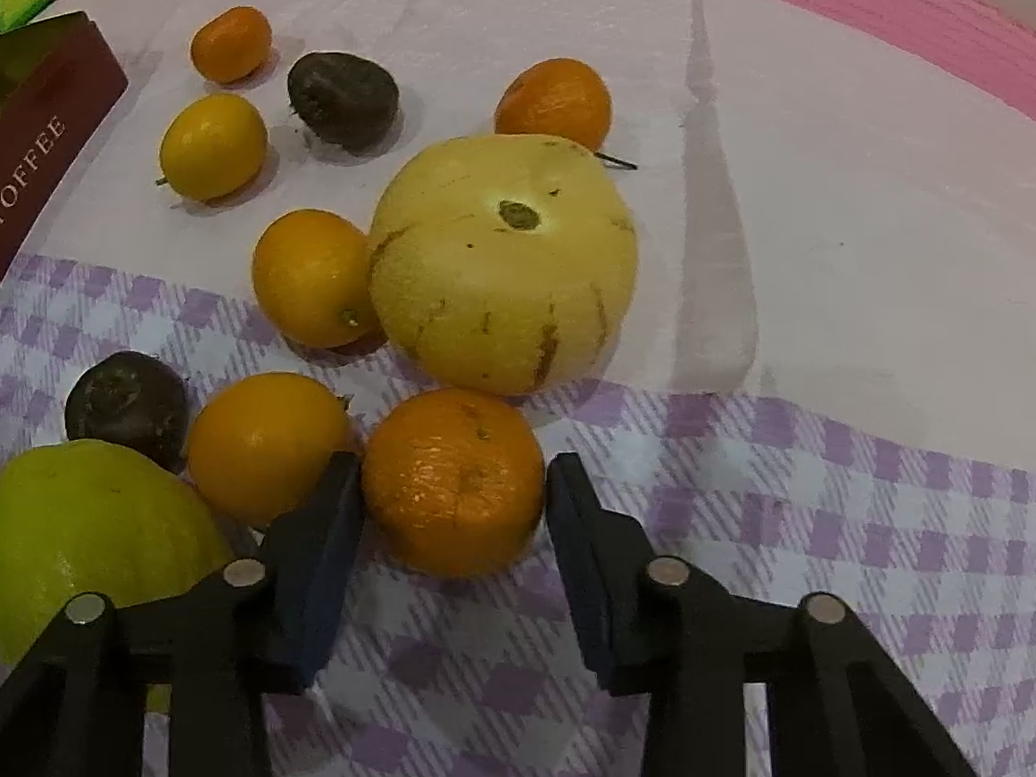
<question>If the picture were mirrored top-to-bottom, would the green fruit seen at [83, 513] then sit nearer the top edge than the pale yellow fruit seen at [500, 243]?</question>
<answer>yes</answer>
<question>Would cropping away the right half of the photo leave the part of the cloth seen at [901, 223] in it?</question>
<answer>no</answer>
<question>Facing the camera, which way do I nudge the green fruit seen at [83, 513] so it gets nearer the pale yellow fruit seen at [500, 243], my right or left?</question>
<answer>left</answer>
<question>If a robot asked for the rightmost of the green fruit seen at [83, 513] and the orange seen at [455, 461] picked the green fruit seen at [83, 513], did it make a mistake?</question>
<answer>yes</answer>
<question>Once the photo is flipped left to right, which side of the frame holds the cloth seen at [901, 223], left or right?</question>
<answer>left</answer>
